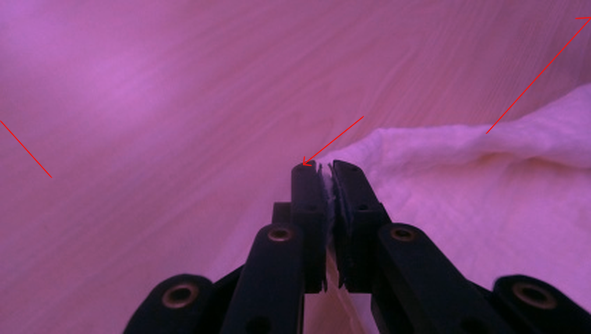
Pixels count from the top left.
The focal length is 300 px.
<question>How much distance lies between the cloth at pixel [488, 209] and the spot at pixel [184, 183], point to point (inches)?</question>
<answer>6.6</answer>
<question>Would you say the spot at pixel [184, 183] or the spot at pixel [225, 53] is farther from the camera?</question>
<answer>spot at pixel [225, 53]</answer>
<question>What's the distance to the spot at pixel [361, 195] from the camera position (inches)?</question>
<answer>3.1</answer>
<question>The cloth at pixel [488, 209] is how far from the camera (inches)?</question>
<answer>6.4</answer>
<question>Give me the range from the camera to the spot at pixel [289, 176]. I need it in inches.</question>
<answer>6.9</answer>
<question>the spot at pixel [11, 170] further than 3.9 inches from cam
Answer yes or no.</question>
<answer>Yes</answer>
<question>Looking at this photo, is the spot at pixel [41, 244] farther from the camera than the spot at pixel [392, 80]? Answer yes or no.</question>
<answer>No</answer>
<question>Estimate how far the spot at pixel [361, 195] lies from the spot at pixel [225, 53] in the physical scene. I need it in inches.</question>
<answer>7.8</answer>
